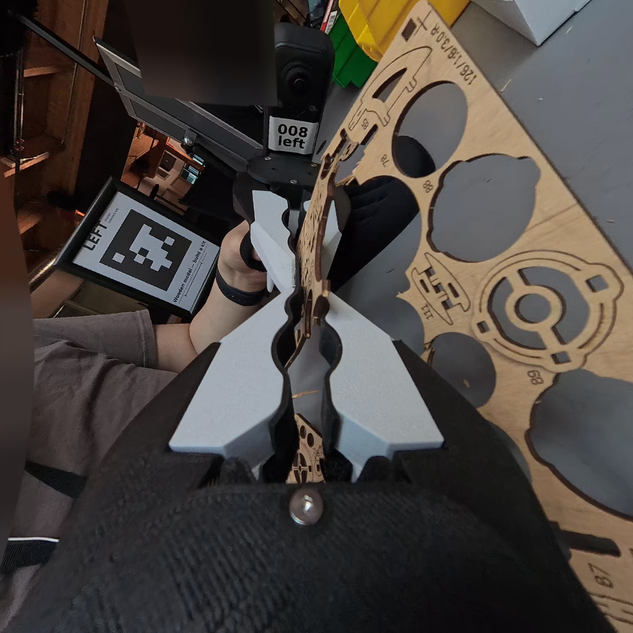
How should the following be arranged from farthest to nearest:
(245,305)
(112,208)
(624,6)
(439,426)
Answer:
(112,208), (245,305), (624,6), (439,426)

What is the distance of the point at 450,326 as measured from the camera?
3.92 inches

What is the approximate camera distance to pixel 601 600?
6.6 centimetres

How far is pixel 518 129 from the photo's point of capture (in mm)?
70

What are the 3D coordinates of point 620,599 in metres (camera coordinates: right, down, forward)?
(0.067, 0.062, 0.064)

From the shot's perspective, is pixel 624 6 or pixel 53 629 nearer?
pixel 53 629

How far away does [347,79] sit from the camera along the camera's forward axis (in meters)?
0.54

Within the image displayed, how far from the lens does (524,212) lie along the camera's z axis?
13.5 centimetres

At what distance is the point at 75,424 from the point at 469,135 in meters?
0.38

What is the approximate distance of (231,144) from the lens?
1.965 ft

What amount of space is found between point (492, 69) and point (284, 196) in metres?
0.18

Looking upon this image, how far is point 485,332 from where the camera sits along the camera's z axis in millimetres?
90

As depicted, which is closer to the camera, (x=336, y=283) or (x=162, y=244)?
(x=336, y=283)

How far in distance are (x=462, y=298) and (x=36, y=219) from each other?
6664 millimetres

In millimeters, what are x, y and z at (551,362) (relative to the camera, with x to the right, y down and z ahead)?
(61, 12, 74)

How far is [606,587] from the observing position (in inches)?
2.58

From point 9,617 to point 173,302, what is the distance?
1.925ft

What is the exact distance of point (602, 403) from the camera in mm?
88

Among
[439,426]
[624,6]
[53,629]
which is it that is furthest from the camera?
[624,6]

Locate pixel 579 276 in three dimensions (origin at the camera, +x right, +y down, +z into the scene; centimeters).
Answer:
(6.3, -1.0, 6.8)

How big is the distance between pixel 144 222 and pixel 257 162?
59.7 centimetres

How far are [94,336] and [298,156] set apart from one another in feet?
1.12

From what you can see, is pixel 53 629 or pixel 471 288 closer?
pixel 53 629
